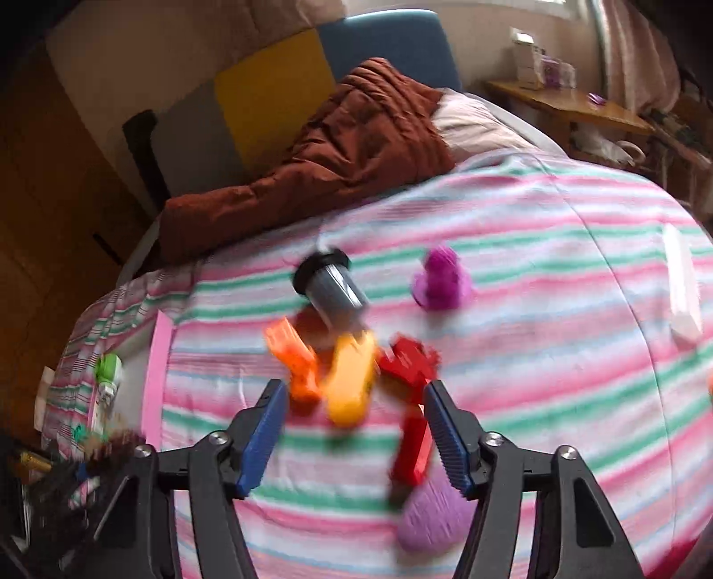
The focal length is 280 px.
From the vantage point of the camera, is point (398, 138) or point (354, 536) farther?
point (398, 138)

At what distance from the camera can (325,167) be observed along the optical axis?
0.34 metres

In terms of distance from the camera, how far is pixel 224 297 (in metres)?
0.32

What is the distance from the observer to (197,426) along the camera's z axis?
0.22m

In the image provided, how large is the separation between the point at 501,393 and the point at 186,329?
1.149 ft

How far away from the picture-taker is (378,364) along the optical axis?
7.90 inches

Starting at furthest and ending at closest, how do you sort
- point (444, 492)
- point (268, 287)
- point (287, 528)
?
point (268, 287)
point (287, 528)
point (444, 492)

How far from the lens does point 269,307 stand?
0.927 feet

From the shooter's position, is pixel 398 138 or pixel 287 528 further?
pixel 398 138

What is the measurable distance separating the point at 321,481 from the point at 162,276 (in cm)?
46.1

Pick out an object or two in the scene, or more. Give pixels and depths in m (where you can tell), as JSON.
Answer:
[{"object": "yellow toy", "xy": [350, 383], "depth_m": 0.184}, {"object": "orange toy", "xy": [297, 365], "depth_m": 0.201}, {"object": "red cylinder", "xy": [412, 428], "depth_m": 0.157}, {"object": "white tube", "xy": [680, 290]}]

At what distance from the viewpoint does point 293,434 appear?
0.20 metres

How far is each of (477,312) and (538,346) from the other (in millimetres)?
60

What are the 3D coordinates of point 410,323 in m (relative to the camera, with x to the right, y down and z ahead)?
(0.047, 0.010, 0.227)

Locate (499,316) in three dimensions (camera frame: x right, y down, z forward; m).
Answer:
(0.119, 0.004, 0.203)

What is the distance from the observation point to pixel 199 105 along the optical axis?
622 mm

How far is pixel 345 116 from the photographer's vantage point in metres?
0.36

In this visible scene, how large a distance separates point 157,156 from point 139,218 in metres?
0.58
